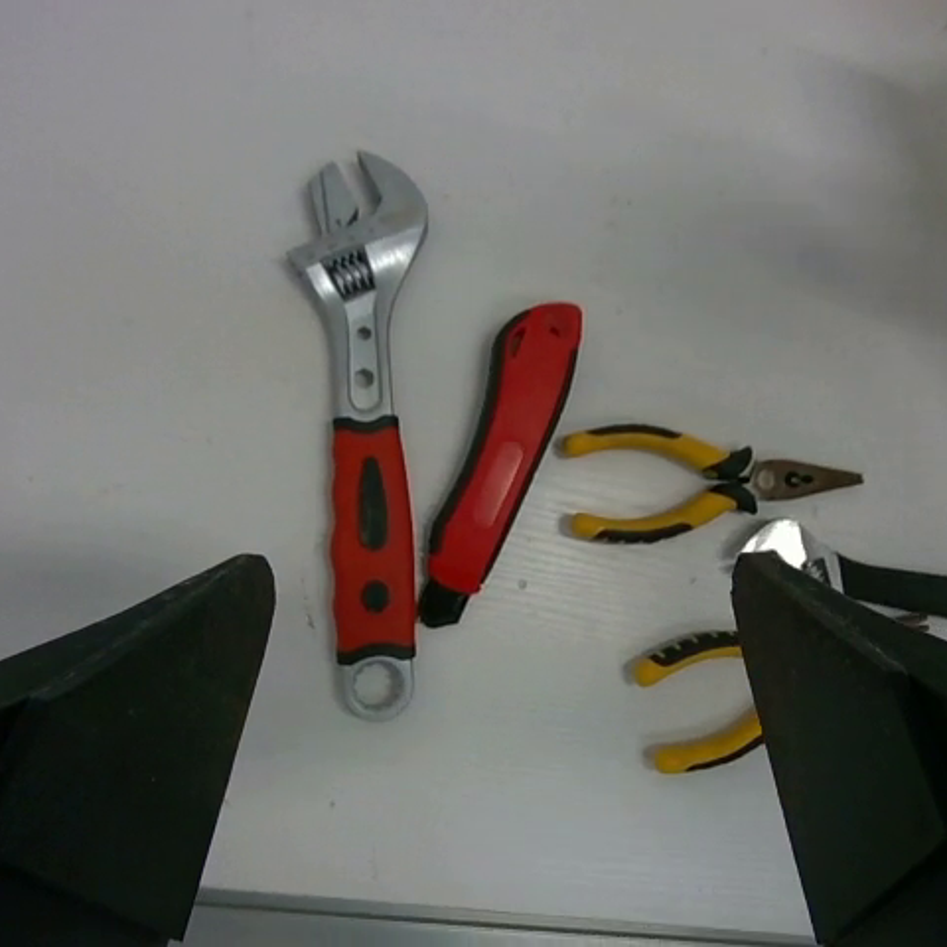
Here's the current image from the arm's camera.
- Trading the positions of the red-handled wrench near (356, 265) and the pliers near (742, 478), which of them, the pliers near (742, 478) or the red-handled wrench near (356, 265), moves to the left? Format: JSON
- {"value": "the pliers"}
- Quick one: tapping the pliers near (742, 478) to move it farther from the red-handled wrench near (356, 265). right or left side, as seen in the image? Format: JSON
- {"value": "left"}
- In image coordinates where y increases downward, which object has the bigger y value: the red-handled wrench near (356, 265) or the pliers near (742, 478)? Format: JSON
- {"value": "the pliers"}
